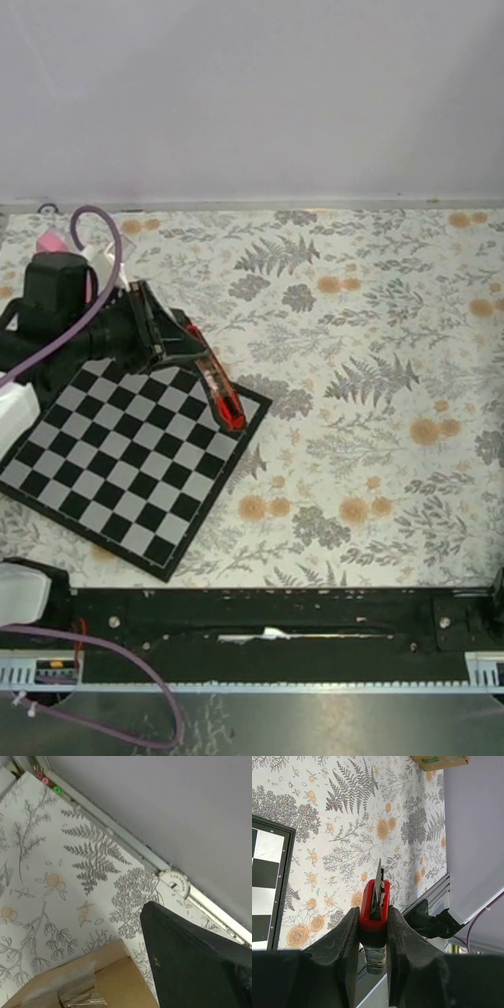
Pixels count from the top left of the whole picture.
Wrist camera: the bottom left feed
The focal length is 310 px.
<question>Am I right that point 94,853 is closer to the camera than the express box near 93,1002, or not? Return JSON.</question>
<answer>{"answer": false}</answer>
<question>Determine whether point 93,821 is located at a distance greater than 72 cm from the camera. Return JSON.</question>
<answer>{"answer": false}</answer>
